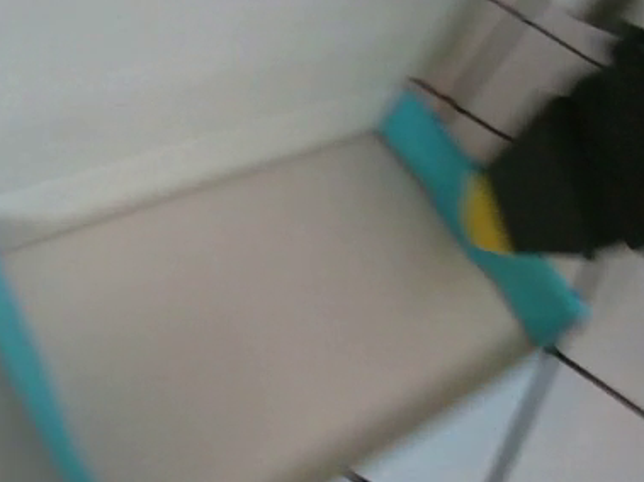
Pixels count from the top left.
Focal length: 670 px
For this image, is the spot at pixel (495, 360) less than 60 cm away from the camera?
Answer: yes
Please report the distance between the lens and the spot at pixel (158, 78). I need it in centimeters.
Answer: approximately 22.1 cm
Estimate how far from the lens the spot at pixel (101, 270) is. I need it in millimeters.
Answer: approximately 254 mm
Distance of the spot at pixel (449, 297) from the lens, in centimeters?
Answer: approximately 29.1 cm
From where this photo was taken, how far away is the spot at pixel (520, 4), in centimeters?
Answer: approximately 42.8 cm
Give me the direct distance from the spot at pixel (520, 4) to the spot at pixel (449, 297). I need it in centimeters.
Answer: approximately 22.6 cm
